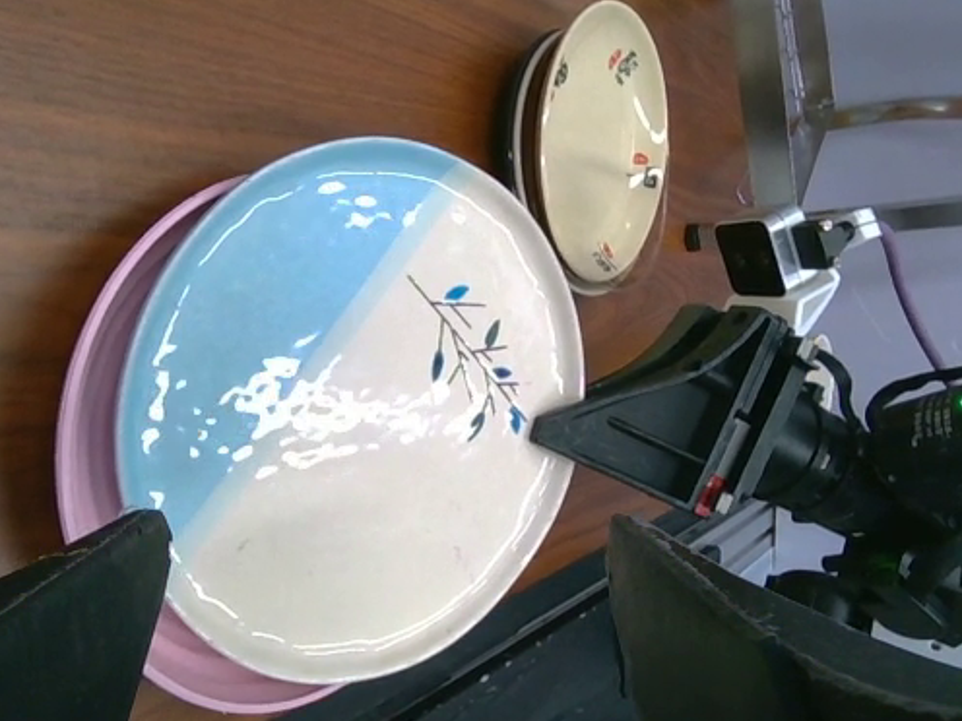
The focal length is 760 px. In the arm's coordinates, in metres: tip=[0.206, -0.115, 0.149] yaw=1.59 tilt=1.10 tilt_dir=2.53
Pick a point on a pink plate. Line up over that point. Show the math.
Pink plate: at (185, 663)
Going straight down, the gripper lands at: (134, 475)
Error right in the image ≈ 0.026 m
Error up in the image ≈ -0.067 m
Image right, in the arm's axes = (cos(yaw), sin(yaw)) = (cos(1.59), sin(1.59)) = (-0.019, 1.000)
Image up, in the arm's axes = (-sin(yaw), cos(yaw)) = (-1.000, -0.019)
Move = error right * image right + error up * image up = 0.026 * (-0.019, 1.000) + (-0.067) * (-1.000, -0.019) = (0.067, 0.027) m
Goal = tip + move = (0.206, -0.115) + (0.067, 0.027) = (0.273, -0.088) m
Distance to move = sqrt(0.067^2 + 0.027^2) = 0.072 m
Lined up already (within 0.02 m)? 0.072 >= 0.02, so no
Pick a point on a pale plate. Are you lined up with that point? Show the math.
Pale plate: at (357, 334)
Going straight down, the gripper lands at: (134, 475)
Error right in the image ≈ 0.091 m
Error up in the image ≈ 0.043 m
Image right, in the arm's axes = (cos(yaw), sin(yaw)) = (cos(1.59), sin(1.59)) = (-0.019, 1.000)
Image up, in the arm's axes = (-sin(yaw), cos(yaw)) = (-1.000, -0.019)
Move = error right * image right + error up * image up = 0.091 * (-0.019, 1.000) + 0.043 * (-1.000, -0.019) = (-0.045, 0.090) m
Goal = tip + move = (0.206, -0.115) + (-0.045, 0.090) = (0.161, -0.025) m
Distance to move = sqrt((-0.045)^2 + 0.090^2) = 0.101 m
Lined up (within 0.02 m)? 0.101 >= 0.02, so no
